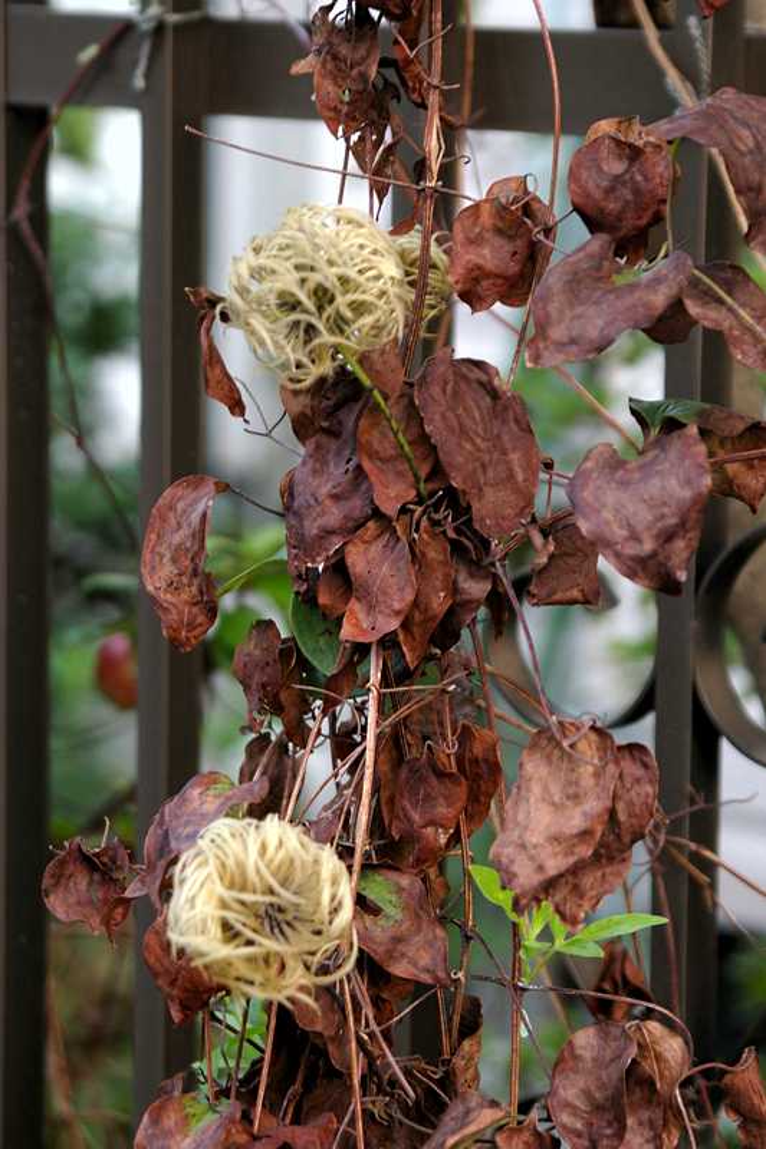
If I drew a straight line from the vertical metal bar at column 168, row 457 to the brown vine stem at column 43, row 270, how long would it be, in m? 0.091 m.
Estimate how far from the lens the small red fruit at column 118, row 670 is. (in m) 1.013 m.
Does the camera see the small green leaflet at column 618, row 927 from a shorter distance than the brown vine stem at column 43, row 270? True or false? True.
Depth of the vertical metal bar at column 168, row 457 from the viewer, in m? 0.759 m.
Please tell me the depth of the point at column 7, row 921 as seen from the camera. (in m) 0.818 m.
